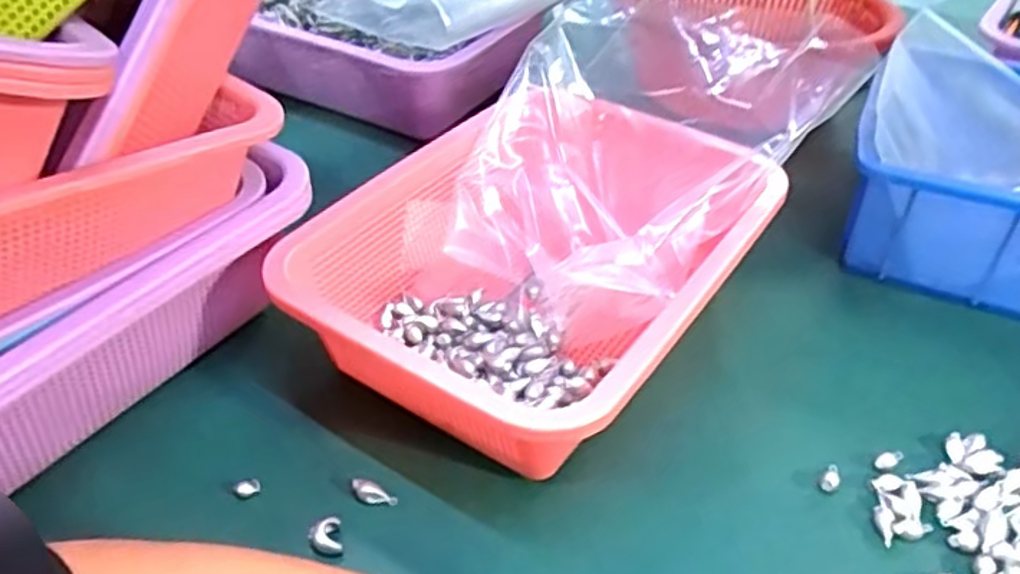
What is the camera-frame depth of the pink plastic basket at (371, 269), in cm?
45.0
